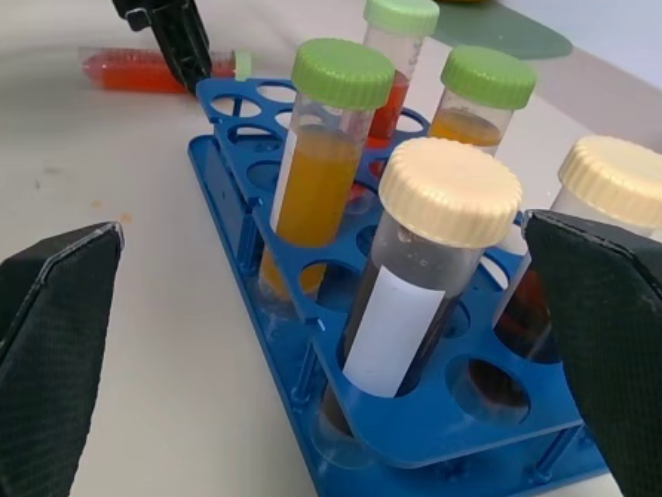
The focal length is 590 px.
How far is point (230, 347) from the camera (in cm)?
23.7
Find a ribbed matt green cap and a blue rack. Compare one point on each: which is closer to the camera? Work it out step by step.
Ribbed matt green cap: pixel (346, 74), depth: about 18.7 cm
Blue rack: pixel (435, 456), depth: about 16.2 cm
Depths: 16.2 < 18.7
Closer: blue rack
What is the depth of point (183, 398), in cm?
21.3
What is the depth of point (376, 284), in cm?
15.9
